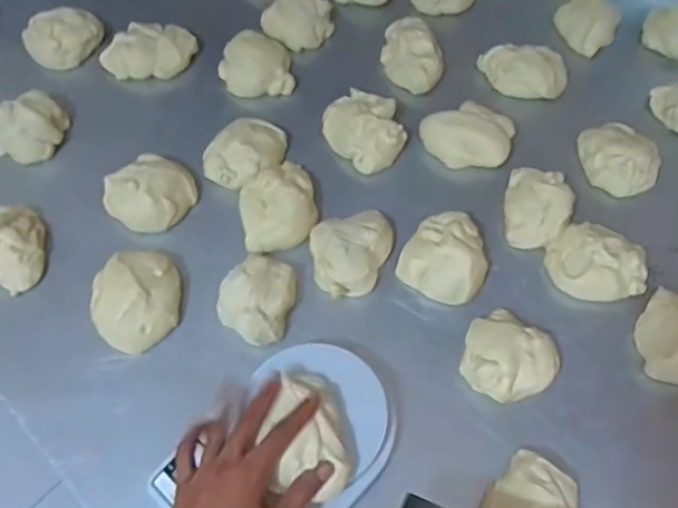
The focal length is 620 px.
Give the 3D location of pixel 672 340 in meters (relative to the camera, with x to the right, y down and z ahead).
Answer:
(0.328, 0.085, 0.599)

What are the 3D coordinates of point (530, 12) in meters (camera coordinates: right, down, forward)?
(0.287, -0.363, 0.925)

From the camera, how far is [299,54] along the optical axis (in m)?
0.89

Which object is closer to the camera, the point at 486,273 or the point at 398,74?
the point at 486,273

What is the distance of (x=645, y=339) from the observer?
0.63 m

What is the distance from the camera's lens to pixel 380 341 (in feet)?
2.19

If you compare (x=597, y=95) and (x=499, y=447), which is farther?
(x=597, y=95)

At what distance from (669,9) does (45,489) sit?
1.60 metres

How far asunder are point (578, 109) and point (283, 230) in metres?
0.46

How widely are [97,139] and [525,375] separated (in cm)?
59.4

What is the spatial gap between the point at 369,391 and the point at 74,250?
1.225 ft

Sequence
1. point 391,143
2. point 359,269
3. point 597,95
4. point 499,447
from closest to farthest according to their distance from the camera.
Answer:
point 499,447, point 359,269, point 391,143, point 597,95

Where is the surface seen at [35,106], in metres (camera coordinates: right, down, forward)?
(-0.371, -0.181, 0.783)

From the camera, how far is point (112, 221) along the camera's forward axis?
2.380ft

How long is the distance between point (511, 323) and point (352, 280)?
170mm

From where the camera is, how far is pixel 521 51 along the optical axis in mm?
820

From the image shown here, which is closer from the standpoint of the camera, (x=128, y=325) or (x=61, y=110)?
(x=128, y=325)

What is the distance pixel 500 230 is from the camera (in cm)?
72.6

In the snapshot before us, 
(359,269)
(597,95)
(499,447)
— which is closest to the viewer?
(499,447)

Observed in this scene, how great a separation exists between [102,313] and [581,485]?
0.50 m

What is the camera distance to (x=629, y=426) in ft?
2.00

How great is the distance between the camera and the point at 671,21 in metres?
0.85

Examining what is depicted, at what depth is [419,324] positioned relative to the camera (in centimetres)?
66.7
